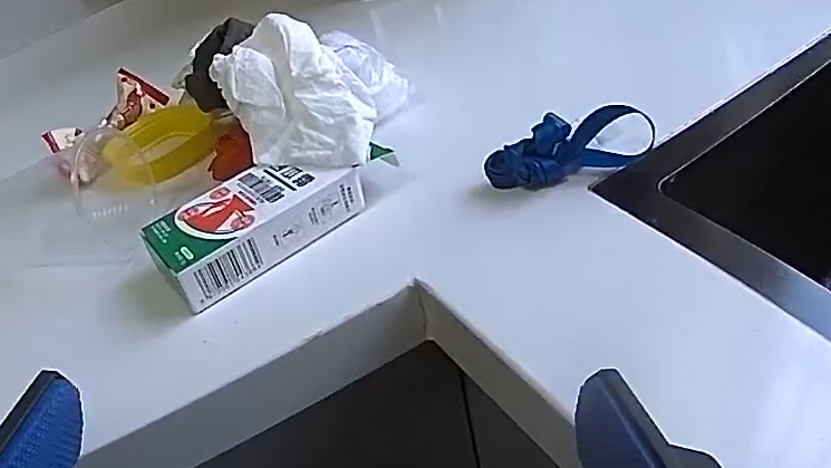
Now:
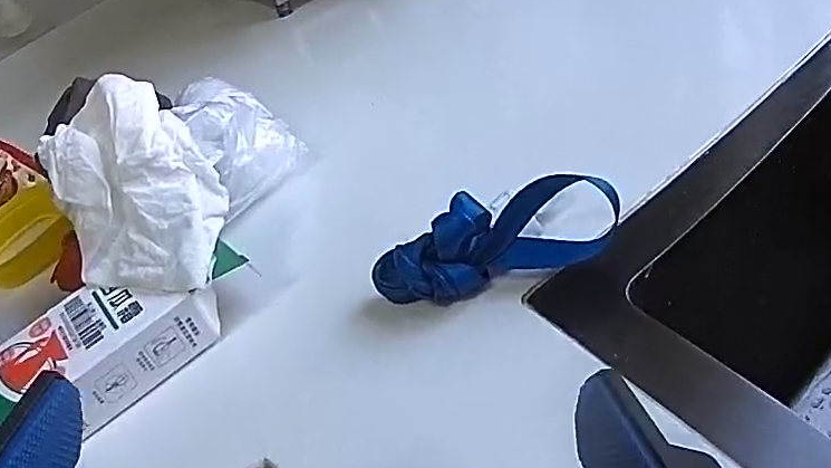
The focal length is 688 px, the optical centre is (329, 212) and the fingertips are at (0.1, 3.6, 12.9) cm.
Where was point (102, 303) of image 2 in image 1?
[275, 176]
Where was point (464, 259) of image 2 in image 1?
[552, 156]
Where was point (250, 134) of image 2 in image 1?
[380, 71]
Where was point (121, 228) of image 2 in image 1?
[290, 123]
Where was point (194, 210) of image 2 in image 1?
[355, 112]
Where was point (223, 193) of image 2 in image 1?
[371, 105]
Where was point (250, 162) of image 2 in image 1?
[379, 92]
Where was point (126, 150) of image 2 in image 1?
[299, 66]
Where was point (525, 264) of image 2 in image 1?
[592, 165]
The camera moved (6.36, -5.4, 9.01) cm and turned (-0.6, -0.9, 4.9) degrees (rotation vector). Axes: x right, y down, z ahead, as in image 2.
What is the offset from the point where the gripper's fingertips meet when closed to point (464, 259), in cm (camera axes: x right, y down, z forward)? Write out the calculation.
In image 1: (552, 156)
Lens distortion: small
With the camera's turn undone = (552, 156) rotated by (0.6, 0.9, -4.9) degrees = (558, 129)
Shift in y = 129 − 259 = -130 px
Pixels from centre = 129 − 212 = -83 px
Depth = (focal length × move down − pixels from centre × move ahead) ÷ shift = (688 × (-5.4) − (-83) × 9.01) ÷ (-130) = (-3715.2 − (-747.83)) ÷ (-130) = -2967.37 ÷ (-130) = 22.8 cm
Right of the camera = (x − centre x) × depth ÷ focal length = (464 − 329) × 22.8 ÷ 688 = 4.5 cm
Down from the camera = (y − centre y) × depth ÷ focal length = (259 − 212) × 22.8 ÷ 688 = 1.6 cm
From the fingertips = (right, down, depth) − fingertips = (4.5, 1.6, 22.8) − (0.1, 3.6, 12.9) = (4.4, -2.0, 9.9) cm
Between the fingers? no
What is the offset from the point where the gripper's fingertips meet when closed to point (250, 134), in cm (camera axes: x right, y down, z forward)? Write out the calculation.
In image 1: (380, 71)
Lens distortion: small
With the camera's turn undone = (380, 71) rotated by (0.6, 0.9, -4.9) degrees = (378, 59)
Shift in x = 378 − 250 = 128 px
Pixels from centre = 378 − 329 = 49 px
Depth = (focal length × move right − pixels from centre × move ahead) ÷ shift = (688 × 6.36 − 49 × 9.01) ÷ 128 = (4375.68 − 441.49) ÷ 128 = 3934.19 ÷ 128 = 30.7 cm
Right of the camera = (x − centre x) × depth ÷ focal length = (250 − 329) × 30.7 ÷ 688 = -3.5 cm
Down from the camera = (y − centre y) × depth ÷ focal length = (134 − 212) × 30.7 ÷ 688 = -3.5 cm
From the fingertips = (right, down, depth) − fingertips = (-3.5, -3.5, 30.7) − (0.1, 3.6, 12.9) = (-3.6, -7.1, 17.8) cm
Between the fingers? no
